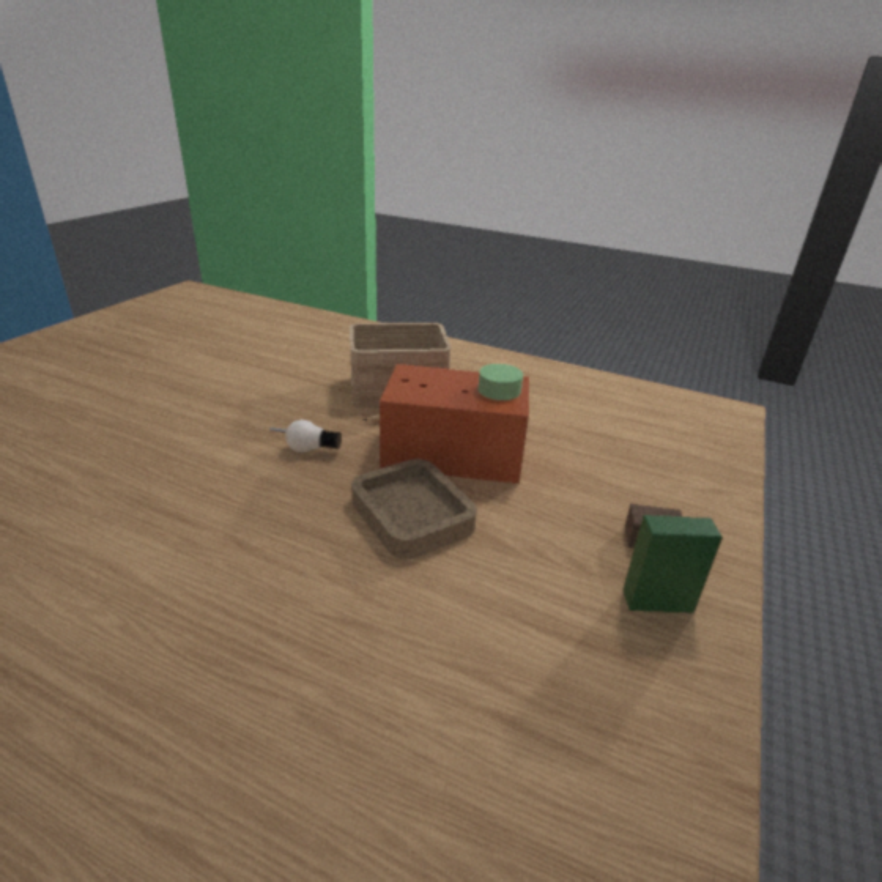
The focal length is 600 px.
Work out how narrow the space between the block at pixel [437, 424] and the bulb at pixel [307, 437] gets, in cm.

4 cm

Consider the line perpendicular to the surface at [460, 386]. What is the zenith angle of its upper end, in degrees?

1 deg

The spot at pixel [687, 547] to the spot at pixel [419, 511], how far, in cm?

20 cm

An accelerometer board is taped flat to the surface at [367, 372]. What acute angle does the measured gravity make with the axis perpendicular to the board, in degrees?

90 deg

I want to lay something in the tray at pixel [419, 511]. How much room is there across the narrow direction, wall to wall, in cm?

6 cm

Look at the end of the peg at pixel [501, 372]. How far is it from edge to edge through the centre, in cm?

4 cm

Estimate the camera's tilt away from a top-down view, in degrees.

58 deg

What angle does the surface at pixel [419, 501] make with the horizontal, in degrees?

0 deg

